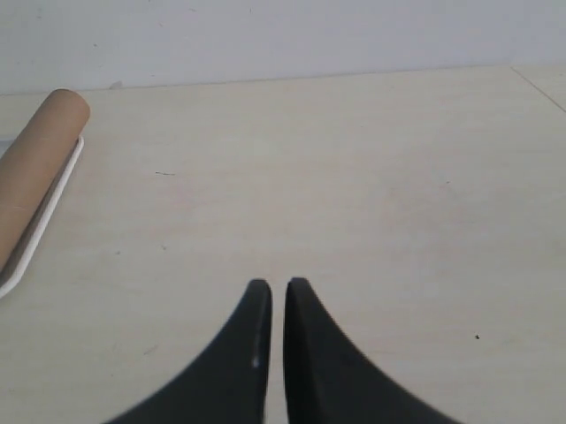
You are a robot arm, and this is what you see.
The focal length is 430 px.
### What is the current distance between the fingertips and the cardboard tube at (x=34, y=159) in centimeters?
Around 39.2 cm.

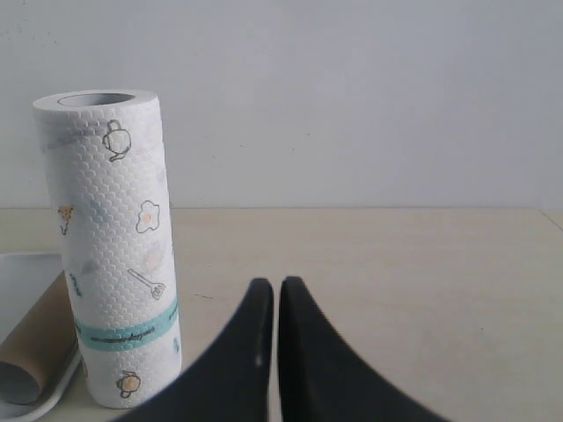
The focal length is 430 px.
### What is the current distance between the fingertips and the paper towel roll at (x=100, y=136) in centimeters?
Around 20.8 cm.

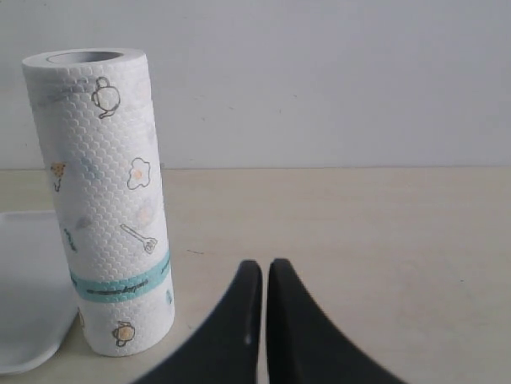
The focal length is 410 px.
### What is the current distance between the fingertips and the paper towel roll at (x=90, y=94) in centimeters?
Around 20.9 cm.

